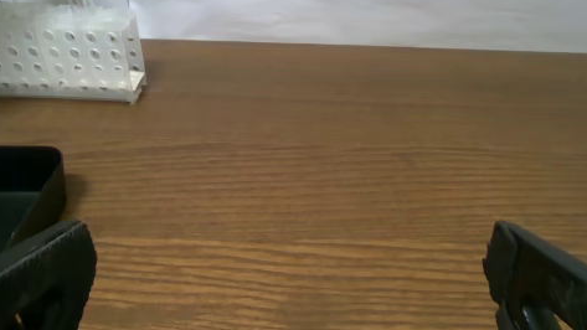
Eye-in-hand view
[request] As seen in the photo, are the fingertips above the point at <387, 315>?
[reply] yes
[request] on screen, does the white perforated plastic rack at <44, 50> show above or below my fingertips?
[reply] above
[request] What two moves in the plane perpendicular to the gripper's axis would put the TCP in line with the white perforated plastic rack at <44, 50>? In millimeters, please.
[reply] 266 left / 64 down
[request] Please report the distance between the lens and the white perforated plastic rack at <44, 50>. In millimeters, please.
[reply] 430
